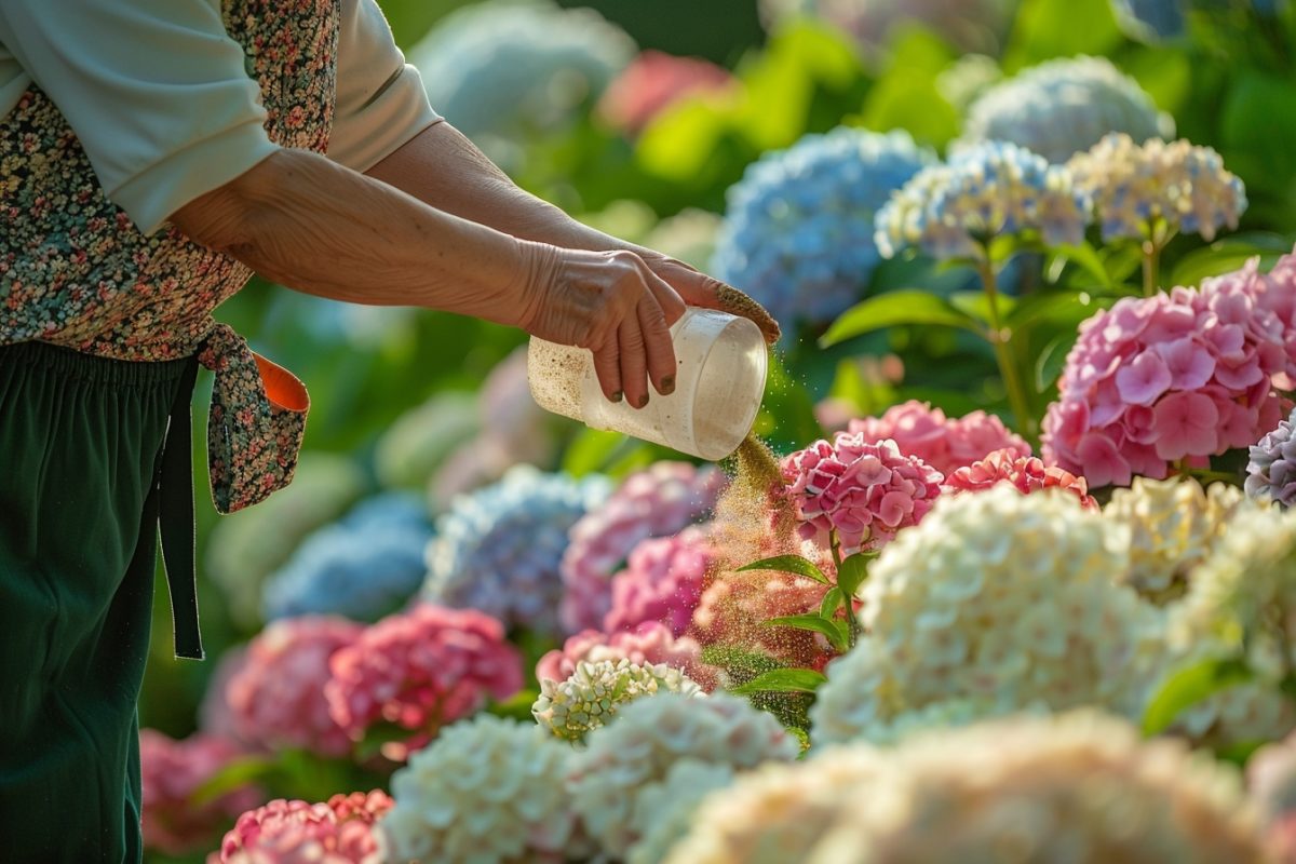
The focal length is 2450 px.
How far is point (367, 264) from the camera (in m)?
1.385
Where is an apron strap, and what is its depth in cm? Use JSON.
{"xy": [180, 518], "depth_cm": 161.4}
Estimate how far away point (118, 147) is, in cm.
134.5
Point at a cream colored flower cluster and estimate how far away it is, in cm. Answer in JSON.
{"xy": [991, 619], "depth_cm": 116.8}
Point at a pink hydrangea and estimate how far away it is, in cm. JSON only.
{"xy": [420, 674], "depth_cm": 211.4}
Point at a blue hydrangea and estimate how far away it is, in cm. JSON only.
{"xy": [812, 221], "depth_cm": 231.5}
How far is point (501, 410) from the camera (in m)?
2.840
